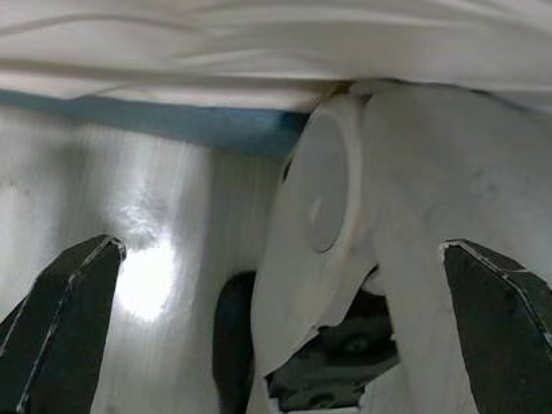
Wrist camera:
the spot at pixel <231, 180> range from camera (metres) = 0.541
the spot at pixel <127, 227> observed depth (metres) = 0.522
3D dist the spot at pixel <500, 11> to the spot at pixel <231, 180> (metres) = 0.402
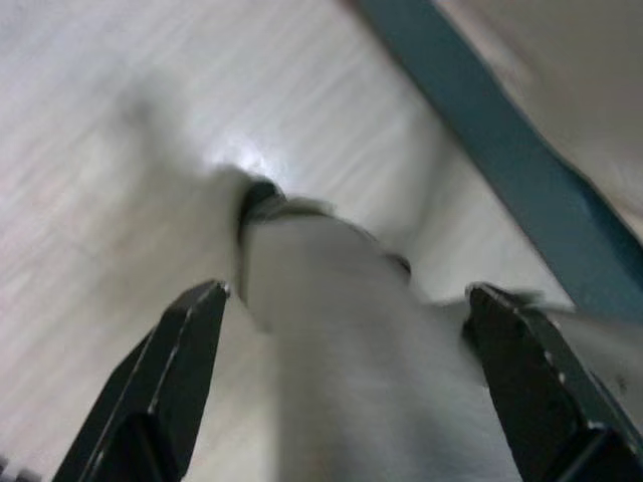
the spot at pixel <458, 162> range from camera (metres) = 0.630
the spot at pixel <162, 209> observed depth (metres) = 0.563
3D dist the spot at pixel <162, 209> to the spot at pixel <514, 358> (metres) = 0.546
